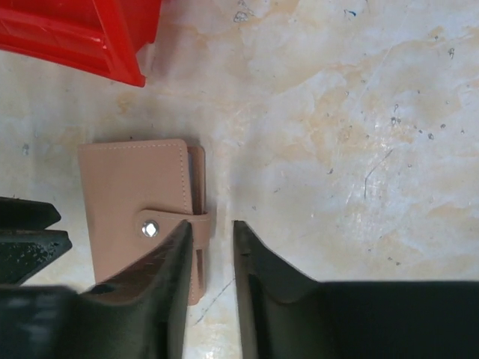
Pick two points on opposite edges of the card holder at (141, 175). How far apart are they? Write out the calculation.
Actual size ~ 7.8 cm
Edges: (88, 228), (210, 218)
Apparent size = sqrt((210 - 88)**2 + (228 - 218)**2) = 122 px
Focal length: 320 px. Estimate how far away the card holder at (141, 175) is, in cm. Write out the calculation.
Depth = focal length * actual size / apparent size = 320 * 7.8 / 122 = 20.5 cm
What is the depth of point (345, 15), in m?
0.169
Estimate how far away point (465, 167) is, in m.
0.173
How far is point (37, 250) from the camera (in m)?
0.171
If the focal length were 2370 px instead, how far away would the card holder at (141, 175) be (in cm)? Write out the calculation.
Depth = focal length * actual size / apparent size = 2370 * 7.8 / 122 = 151.5 cm
